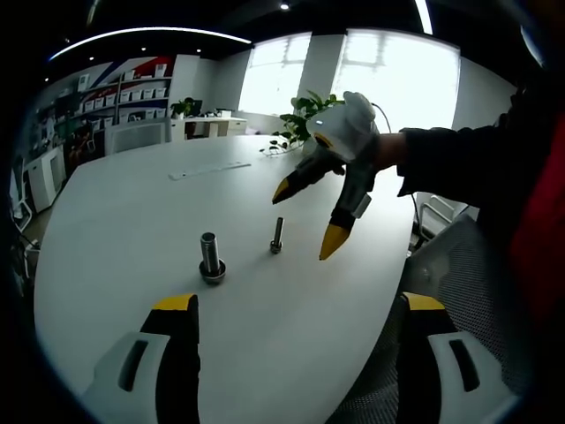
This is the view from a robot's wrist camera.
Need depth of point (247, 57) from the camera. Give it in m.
Estimated at 3.172 meters.
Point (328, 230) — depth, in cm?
The camera is 22.3 centimeters from point (328, 230).
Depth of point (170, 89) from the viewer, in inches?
119.0 inches or so.
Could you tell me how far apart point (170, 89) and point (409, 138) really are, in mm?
The distance is about 5109 millimeters.
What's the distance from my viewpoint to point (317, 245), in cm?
About 33.5 centimeters.
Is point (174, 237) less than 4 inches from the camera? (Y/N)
N
